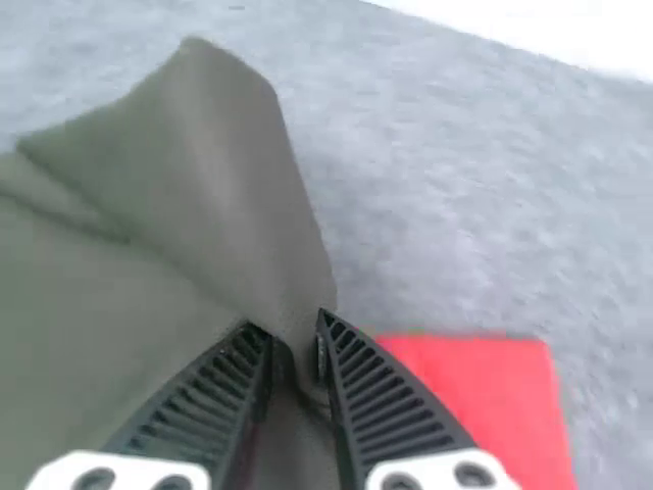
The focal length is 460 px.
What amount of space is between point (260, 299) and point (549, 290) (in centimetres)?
21.2

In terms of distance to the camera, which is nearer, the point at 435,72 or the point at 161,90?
the point at 161,90

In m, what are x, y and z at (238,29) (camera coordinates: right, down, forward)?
(-0.059, -0.131, 0.279)

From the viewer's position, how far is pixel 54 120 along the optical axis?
223 mm

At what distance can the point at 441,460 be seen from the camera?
0.246ft

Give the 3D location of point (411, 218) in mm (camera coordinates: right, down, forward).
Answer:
(44, -15, 268)

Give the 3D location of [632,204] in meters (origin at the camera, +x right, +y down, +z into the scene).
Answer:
(0.213, -0.029, 0.333)

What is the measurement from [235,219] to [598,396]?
23.9 centimetres

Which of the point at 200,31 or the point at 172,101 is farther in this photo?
the point at 200,31

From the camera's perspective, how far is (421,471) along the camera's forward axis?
0.07m

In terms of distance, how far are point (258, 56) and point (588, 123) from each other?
0.25 meters

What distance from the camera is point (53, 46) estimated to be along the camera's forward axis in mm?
237

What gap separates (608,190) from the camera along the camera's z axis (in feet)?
1.08

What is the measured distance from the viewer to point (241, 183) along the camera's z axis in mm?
131

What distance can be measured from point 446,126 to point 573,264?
120mm

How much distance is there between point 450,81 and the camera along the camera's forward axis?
1.051 ft

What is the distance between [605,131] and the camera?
0.35 meters

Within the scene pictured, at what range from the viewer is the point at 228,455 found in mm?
80

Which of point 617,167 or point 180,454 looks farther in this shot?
point 617,167

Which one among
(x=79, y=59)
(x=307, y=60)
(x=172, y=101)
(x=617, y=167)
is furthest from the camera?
(x=617, y=167)

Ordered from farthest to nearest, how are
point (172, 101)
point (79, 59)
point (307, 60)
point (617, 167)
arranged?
point (617, 167) > point (307, 60) > point (79, 59) > point (172, 101)

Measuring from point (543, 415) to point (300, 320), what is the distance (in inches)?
6.58

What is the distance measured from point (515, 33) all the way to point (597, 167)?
118 mm
